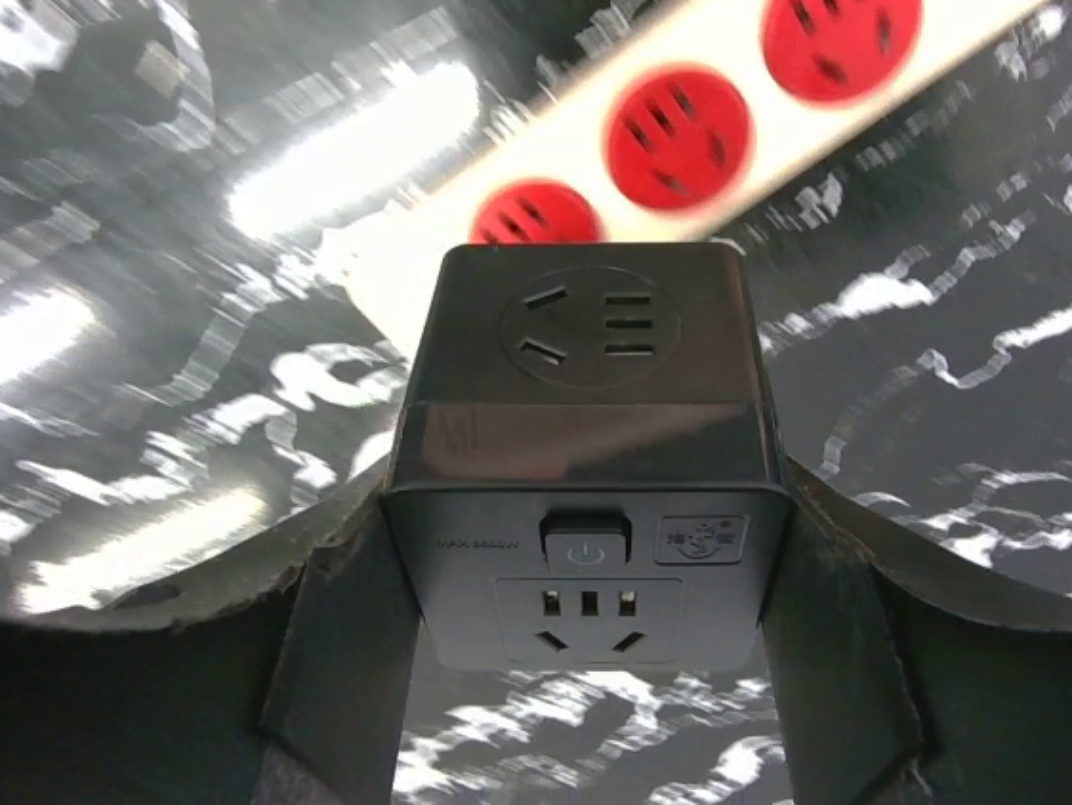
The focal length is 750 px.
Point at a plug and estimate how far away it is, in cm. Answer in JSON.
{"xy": [586, 498], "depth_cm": 10.5}
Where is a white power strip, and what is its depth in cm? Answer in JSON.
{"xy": [710, 27], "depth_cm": 16.9}
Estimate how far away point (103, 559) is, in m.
0.281
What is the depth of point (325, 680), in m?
0.087
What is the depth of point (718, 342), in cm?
12.2
